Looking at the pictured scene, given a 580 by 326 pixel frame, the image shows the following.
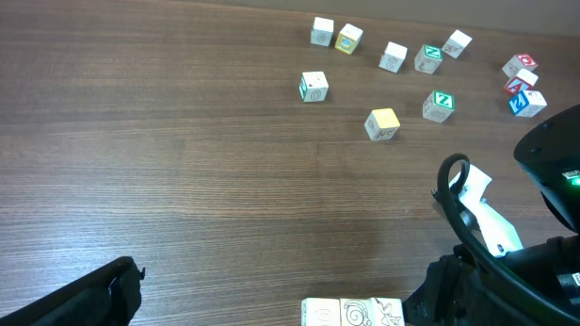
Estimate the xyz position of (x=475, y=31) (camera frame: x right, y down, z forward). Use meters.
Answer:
(0.356, -0.253, 0.586)

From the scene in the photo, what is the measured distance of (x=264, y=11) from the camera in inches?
20.50

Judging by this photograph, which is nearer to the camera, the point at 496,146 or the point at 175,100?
the point at 175,100

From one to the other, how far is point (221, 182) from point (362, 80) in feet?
0.884

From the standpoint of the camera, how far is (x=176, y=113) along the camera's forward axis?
0.388 m

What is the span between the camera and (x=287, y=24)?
1.676 feet

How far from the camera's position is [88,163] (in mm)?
336

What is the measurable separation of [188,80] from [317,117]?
7.24 inches

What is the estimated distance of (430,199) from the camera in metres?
0.379

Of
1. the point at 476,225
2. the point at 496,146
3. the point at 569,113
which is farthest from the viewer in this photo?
the point at 496,146

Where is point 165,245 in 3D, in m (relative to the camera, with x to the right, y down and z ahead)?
(-0.126, 0.083, 0.305)

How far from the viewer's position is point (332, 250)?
1.078 feet

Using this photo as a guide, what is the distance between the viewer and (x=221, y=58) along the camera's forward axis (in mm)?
449

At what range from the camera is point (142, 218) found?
1.035 feet

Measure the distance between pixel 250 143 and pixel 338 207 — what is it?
0.132 meters

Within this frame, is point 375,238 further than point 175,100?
No

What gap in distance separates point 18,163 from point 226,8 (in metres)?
0.368

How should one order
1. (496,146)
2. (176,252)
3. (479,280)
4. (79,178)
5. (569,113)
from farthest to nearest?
1. (496,146)
2. (79,178)
3. (176,252)
4. (569,113)
5. (479,280)

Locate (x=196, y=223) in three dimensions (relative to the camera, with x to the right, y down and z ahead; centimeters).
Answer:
(-9.9, 6.4, 32.1)

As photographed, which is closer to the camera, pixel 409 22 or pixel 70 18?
pixel 70 18

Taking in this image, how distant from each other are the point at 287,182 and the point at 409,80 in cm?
27.5

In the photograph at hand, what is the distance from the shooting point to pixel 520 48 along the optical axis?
0.581 m

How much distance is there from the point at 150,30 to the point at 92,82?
123mm
